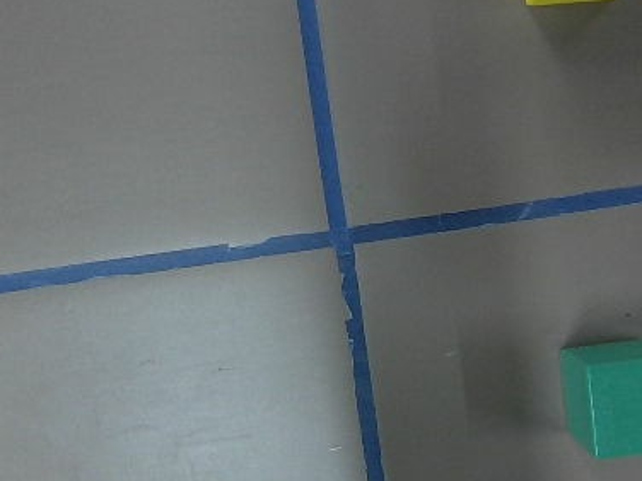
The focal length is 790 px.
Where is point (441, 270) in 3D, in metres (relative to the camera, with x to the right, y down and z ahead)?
(0.067, 0.017, 0.439)

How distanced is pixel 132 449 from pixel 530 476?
22.7 cm

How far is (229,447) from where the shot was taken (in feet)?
1.464

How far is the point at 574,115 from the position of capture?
434 millimetres

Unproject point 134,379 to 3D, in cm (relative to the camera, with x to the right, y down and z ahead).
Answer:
(-10.5, 7.8, 44.6)

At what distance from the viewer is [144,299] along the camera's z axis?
444 millimetres

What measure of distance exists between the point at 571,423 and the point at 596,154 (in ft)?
0.490

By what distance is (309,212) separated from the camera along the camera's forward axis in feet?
1.442

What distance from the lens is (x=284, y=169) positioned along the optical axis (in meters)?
0.439

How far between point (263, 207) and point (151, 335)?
9.6cm

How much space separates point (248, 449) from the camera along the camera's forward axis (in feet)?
1.463

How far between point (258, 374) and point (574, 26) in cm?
25.8

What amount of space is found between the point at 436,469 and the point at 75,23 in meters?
0.317

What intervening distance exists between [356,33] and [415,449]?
234 millimetres

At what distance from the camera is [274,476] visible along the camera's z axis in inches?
17.57

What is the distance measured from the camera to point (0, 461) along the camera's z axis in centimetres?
44.9

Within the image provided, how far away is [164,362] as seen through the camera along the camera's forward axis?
44.5 cm

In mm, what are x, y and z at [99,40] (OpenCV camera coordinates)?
(-119, -108, 438)
